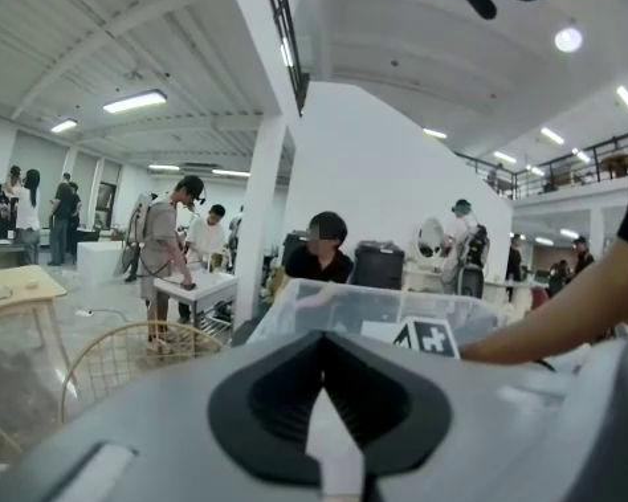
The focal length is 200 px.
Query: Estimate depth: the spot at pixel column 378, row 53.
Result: 3.58 m
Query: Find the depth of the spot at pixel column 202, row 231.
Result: 2.11 m
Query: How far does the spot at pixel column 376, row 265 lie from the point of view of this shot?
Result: 2.15 m
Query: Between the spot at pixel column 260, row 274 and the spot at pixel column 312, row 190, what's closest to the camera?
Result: the spot at pixel column 260, row 274
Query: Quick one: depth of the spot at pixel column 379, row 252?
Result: 2.14 m
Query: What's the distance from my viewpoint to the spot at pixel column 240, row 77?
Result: 1.63 m
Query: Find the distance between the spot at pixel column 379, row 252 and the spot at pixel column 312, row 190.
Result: 1.40 m
